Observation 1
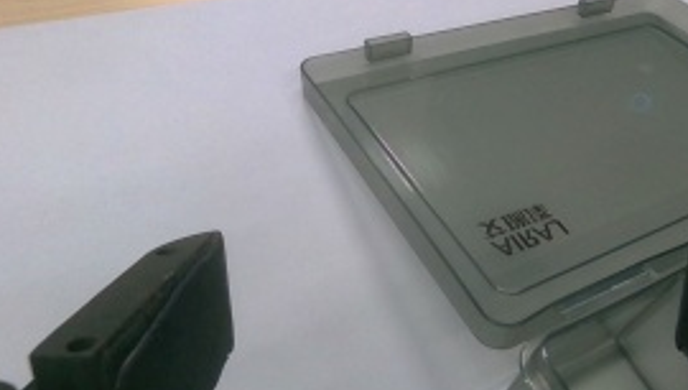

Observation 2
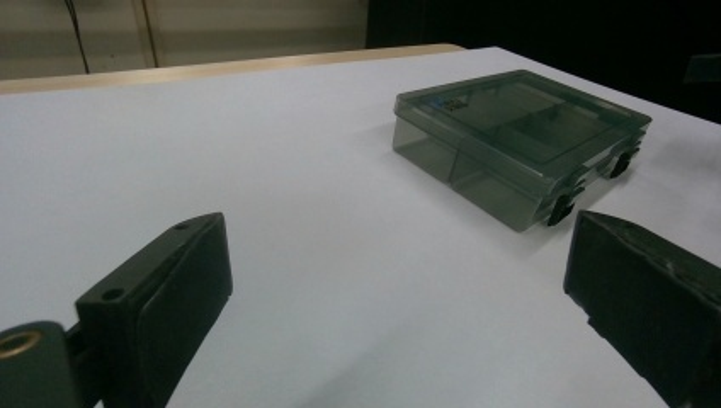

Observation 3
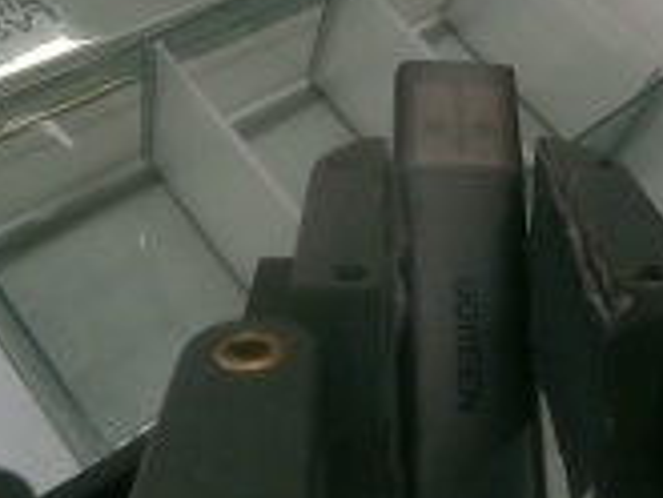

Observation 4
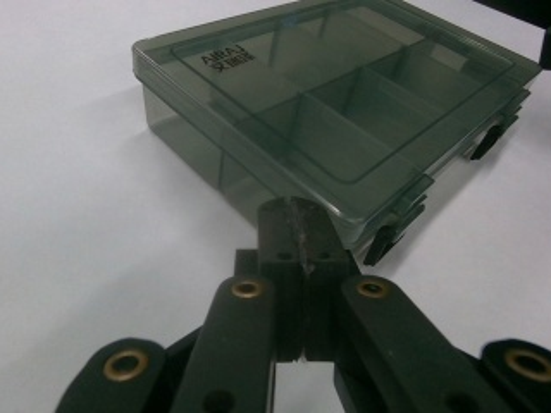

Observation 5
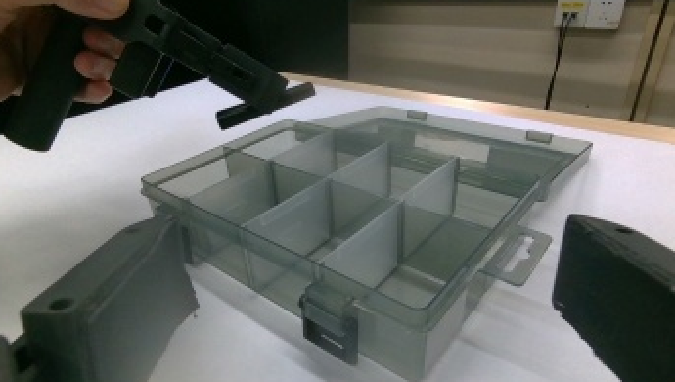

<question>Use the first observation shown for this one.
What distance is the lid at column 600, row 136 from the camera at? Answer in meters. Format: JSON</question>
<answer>{"value_m": 0.222}</answer>
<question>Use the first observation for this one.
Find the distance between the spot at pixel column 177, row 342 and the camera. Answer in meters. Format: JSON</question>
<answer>{"value_m": 0.080}</answer>
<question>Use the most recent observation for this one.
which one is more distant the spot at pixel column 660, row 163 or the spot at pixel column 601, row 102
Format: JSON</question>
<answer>{"value": "spot at pixel column 601, row 102"}</answer>
